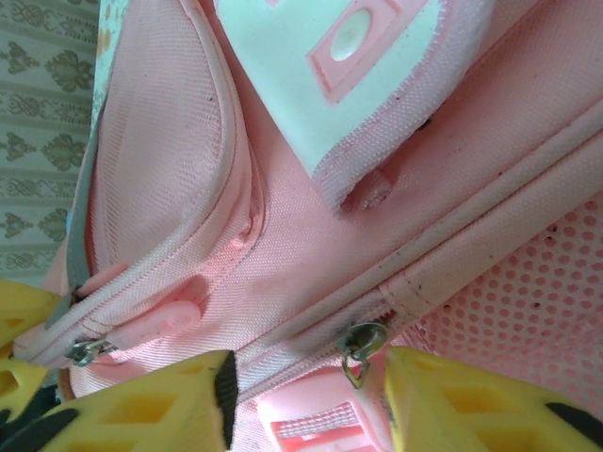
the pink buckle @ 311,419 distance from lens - 11.0 cm
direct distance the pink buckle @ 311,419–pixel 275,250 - 5.2 cm
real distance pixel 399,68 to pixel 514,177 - 3.5 cm
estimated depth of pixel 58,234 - 70.4 cm
